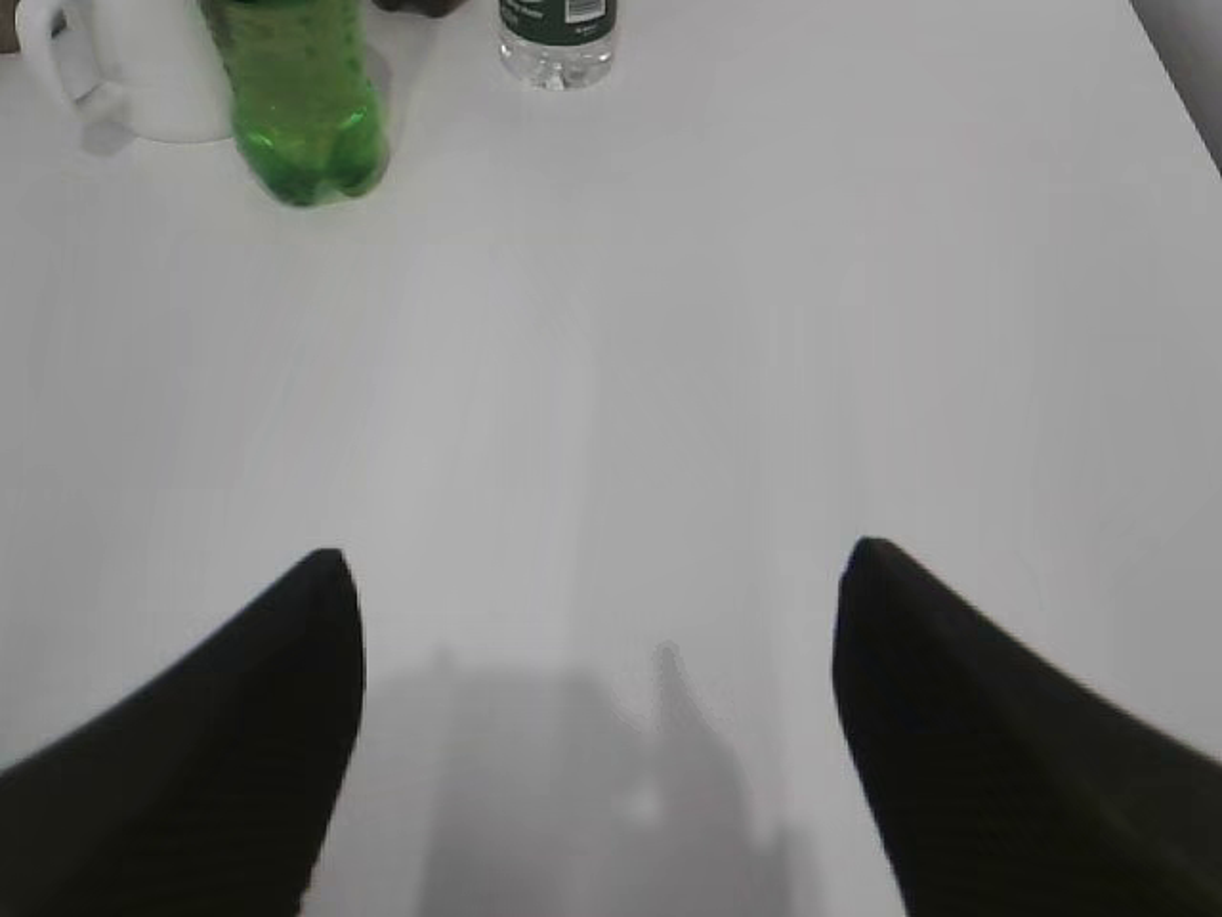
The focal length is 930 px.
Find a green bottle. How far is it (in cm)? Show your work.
Position in the image: (308, 119)
Opposite edges: (234, 107), (366, 80)
Size in pixels = sqrt((366 - 234)**2 + (107 - 80)**2) = 135 px
Real size ~ 5.1 cm
Distance from the camera = focal length * real size / size in pixels = 930 * 5.1 / 135 = 35.1 cm
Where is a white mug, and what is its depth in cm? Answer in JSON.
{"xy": [163, 86], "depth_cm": 38.8}
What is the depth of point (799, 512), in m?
0.34
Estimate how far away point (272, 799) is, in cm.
9.2
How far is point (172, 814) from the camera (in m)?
0.07
